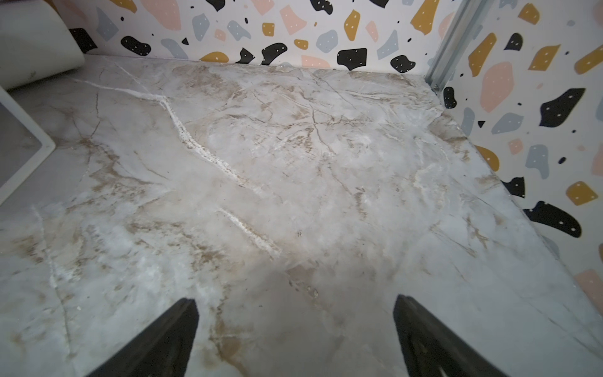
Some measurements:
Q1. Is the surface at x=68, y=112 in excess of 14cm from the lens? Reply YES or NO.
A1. YES

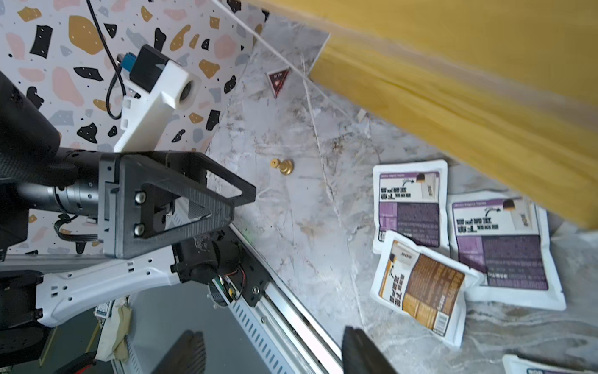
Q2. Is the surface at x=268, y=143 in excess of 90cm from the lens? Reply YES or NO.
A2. NO

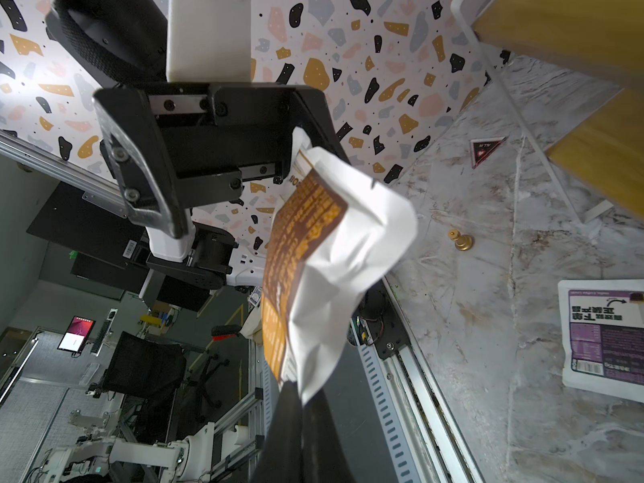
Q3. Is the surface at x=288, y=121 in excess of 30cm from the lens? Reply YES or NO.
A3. NO

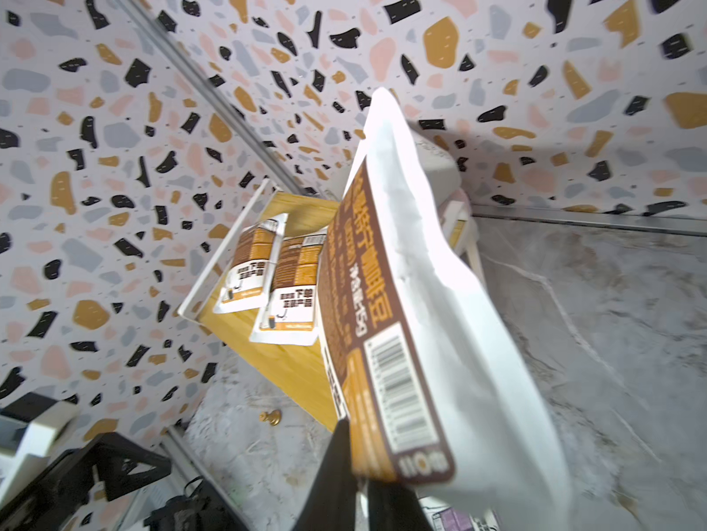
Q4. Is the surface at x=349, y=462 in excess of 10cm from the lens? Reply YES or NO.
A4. NO

